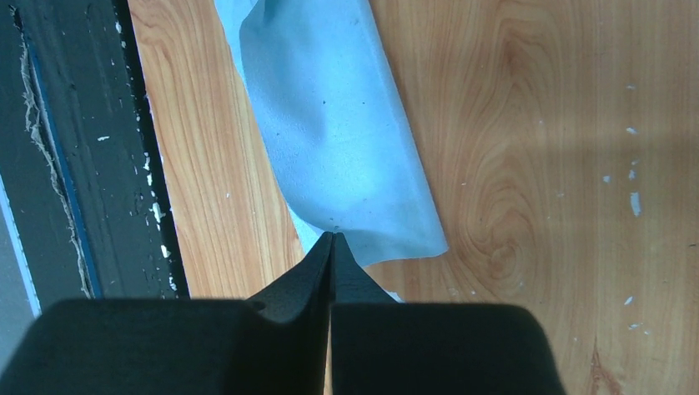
Query: How far off is pixel x=64, y=247 from whoever took this picture, in centimetres?
Result: Approx. 22.2 centimeters
Query: How far off is pixel x=560, y=76 from whoever took this picture, in centimetres?
Result: Approx. 12.8 centimeters
Query: How far off is pixel x=563, y=101 from whoever took this picture, in centimetres?
Result: Approx. 12.9 centimeters
Query: How far off is pixel x=25, y=51 from whoever took this picture, in centimetres?
Result: Approx. 19.4 centimeters
Query: How far off is pixel x=566, y=63 from whoever took this picture, in centimetres?
Result: Approx. 12.6 centimeters
Query: How far off is pixel x=546, y=36 from whoever took this picture, in centimetres?
Result: Approx. 12.6 centimeters
